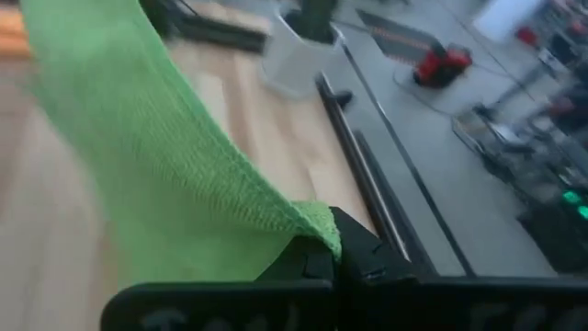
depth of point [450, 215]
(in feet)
approx. 6.8 ft
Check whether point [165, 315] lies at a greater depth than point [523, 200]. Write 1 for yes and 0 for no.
0
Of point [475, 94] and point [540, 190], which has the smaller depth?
point [540, 190]
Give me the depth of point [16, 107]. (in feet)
approx. 1.2 ft
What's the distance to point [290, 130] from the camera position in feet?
approx. 1.9 ft
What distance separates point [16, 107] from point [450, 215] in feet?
approx. 7.4 ft
